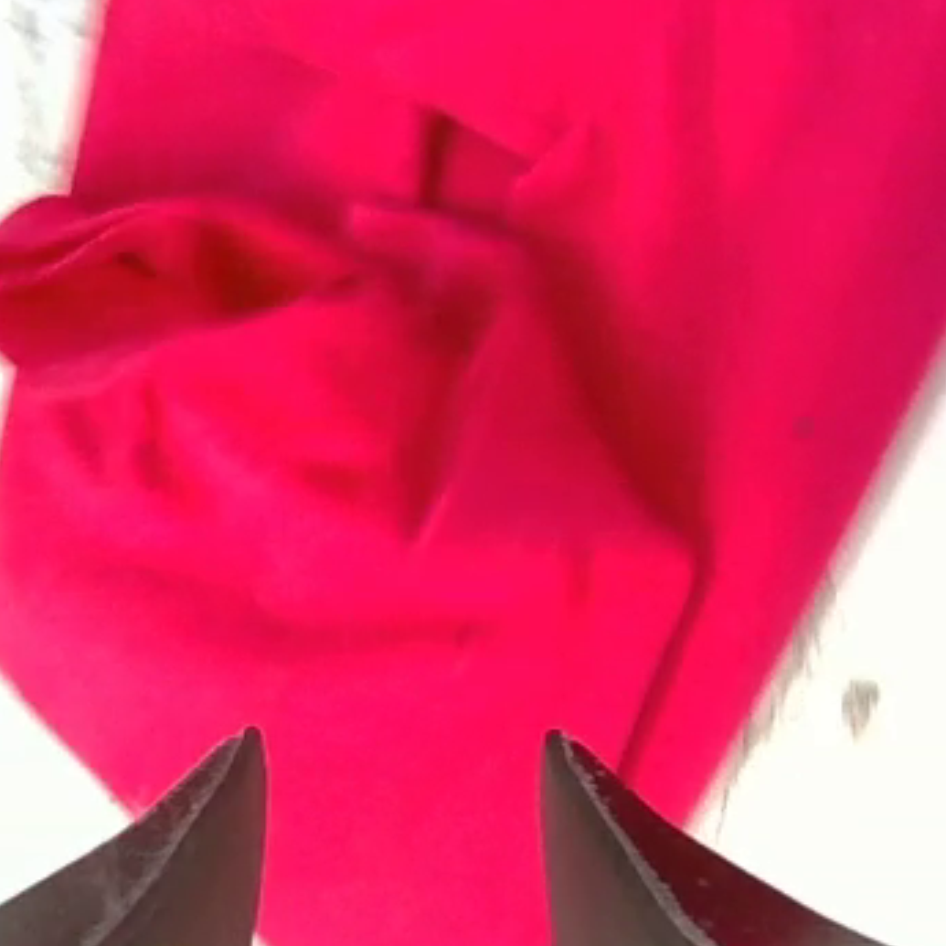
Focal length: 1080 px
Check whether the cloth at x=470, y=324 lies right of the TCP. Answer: Yep.
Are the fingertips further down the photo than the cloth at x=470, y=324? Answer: Yep.
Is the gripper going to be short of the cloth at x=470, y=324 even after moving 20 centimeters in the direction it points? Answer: Nope.
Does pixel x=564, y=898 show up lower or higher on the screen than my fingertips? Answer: Lower.
